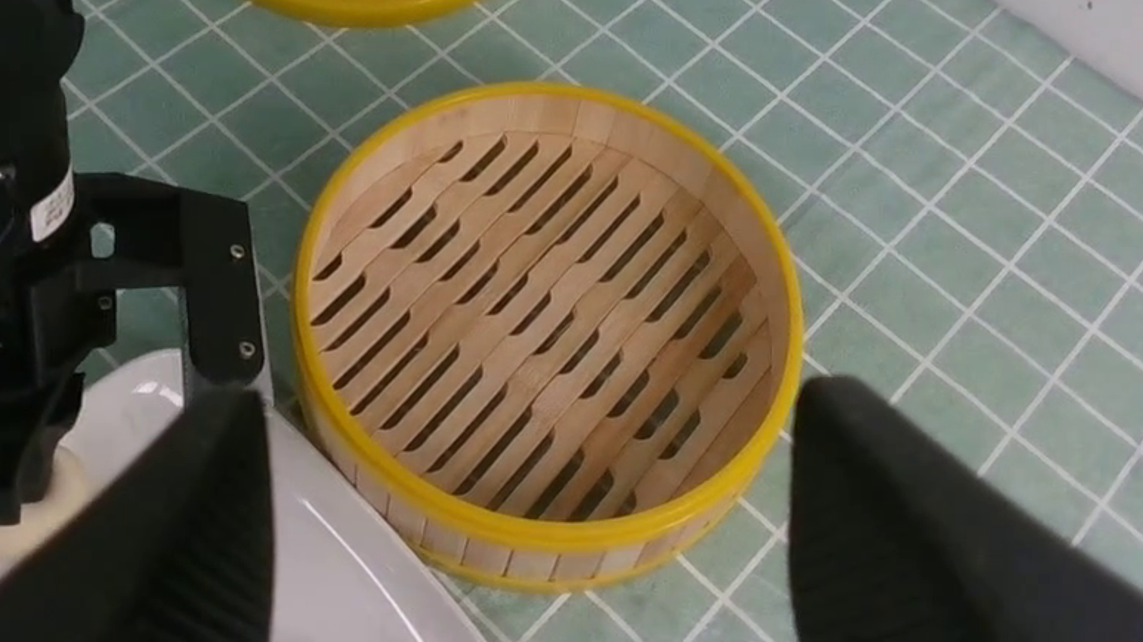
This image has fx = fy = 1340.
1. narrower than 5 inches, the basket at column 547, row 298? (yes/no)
no
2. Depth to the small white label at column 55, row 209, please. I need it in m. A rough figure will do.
0.42 meters
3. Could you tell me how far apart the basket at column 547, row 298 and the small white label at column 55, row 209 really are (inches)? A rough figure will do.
11 inches
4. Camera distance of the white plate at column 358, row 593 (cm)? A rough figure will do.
55 centimeters
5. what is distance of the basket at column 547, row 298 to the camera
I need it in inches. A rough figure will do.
24 inches
